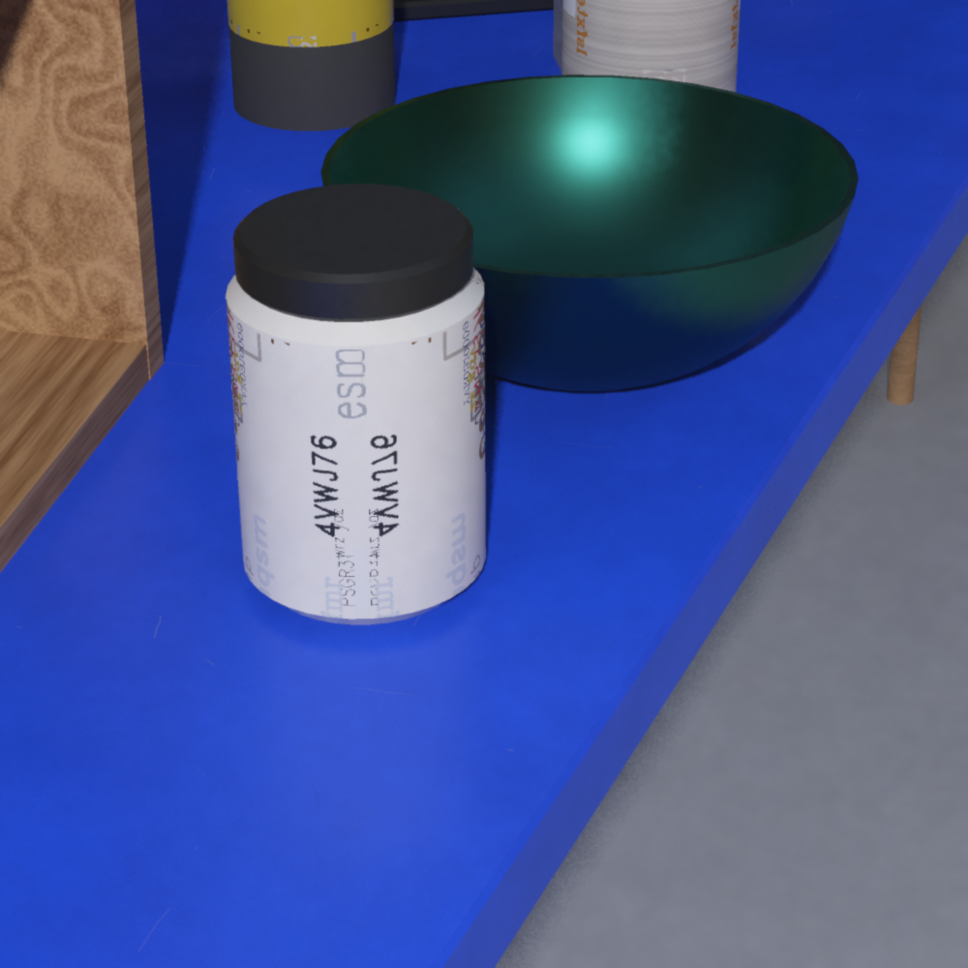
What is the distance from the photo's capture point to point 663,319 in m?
0.80

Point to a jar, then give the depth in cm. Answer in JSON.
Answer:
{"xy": [358, 401], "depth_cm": 68.6}

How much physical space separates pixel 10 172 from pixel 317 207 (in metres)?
0.18

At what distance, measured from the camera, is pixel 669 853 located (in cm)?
188.3

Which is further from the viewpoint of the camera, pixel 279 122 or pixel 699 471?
pixel 279 122

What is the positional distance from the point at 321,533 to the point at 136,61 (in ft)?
0.69

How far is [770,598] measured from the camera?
7.244 feet

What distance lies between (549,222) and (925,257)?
15.9cm

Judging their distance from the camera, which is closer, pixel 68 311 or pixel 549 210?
pixel 68 311

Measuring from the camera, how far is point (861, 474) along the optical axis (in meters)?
2.41

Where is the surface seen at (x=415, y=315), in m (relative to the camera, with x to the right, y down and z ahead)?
(-0.020, -0.048, 0.684)

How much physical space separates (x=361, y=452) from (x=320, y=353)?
33 mm

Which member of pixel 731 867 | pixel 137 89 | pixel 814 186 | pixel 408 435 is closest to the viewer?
pixel 408 435

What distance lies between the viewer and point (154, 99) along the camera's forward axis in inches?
44.44

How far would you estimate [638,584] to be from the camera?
0.75 meters

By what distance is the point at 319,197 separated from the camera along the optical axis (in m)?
0.72

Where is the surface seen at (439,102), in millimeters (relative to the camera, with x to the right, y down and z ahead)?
(-17, -149, 934)

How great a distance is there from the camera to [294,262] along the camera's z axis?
2.227 feet
